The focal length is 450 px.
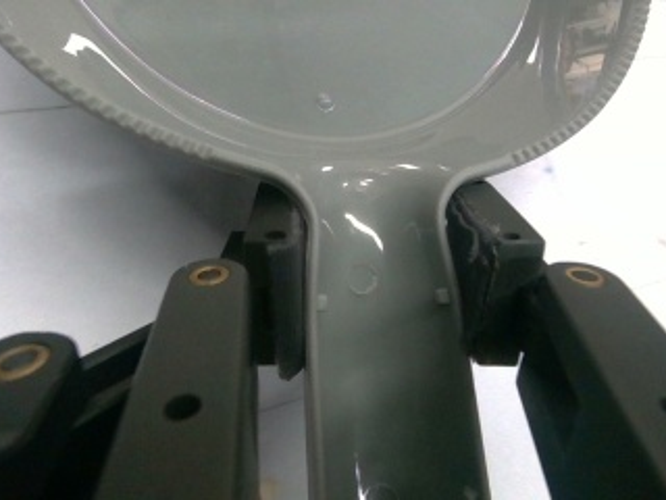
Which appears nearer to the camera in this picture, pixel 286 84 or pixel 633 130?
pixel 286 84

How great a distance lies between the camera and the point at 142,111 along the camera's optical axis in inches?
3.59

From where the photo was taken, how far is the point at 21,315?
107 millimetres

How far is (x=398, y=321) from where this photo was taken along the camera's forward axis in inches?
3.56

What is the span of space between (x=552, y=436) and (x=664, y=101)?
7.33 inches

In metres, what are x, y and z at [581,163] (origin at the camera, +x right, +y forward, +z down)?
(0.094, 0.168, -0.033)

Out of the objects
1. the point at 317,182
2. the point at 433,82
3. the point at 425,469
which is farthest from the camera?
the point at 433,82

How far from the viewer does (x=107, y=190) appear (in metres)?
0.12

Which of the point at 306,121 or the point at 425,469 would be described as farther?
the point at 306,121

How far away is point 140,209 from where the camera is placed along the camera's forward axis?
12.1cm

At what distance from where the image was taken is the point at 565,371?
2.72 inches

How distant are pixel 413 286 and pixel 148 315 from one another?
67 millimetres

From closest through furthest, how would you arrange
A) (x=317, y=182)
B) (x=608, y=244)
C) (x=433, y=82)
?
(x=317, y=182) < (x=433, y=82) < (x=608, y=244)

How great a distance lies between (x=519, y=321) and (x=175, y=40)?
0.342 feet

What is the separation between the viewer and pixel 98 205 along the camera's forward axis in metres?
0.12

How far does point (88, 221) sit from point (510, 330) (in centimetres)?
10.4

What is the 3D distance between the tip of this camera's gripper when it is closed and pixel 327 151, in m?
0.02

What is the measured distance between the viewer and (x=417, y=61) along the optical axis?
12.9cm

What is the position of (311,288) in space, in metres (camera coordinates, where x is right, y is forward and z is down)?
(-0.004, 0.089, 0.008)

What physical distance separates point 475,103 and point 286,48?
2.18 inches

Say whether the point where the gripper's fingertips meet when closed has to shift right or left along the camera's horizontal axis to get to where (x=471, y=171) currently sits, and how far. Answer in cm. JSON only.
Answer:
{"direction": "right", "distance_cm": 2.4}

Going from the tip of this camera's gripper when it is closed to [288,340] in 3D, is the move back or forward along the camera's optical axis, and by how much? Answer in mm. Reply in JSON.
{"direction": "back", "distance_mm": 22}

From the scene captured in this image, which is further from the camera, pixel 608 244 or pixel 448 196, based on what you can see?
pixel 608 244

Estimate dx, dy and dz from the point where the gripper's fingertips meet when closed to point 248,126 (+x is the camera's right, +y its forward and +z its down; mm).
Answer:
(-28, 9, -27)

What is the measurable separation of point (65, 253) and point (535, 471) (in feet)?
0.47

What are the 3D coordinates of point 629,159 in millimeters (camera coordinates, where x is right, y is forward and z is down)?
(118, 176, -36)

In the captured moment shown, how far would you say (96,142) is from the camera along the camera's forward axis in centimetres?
12.2
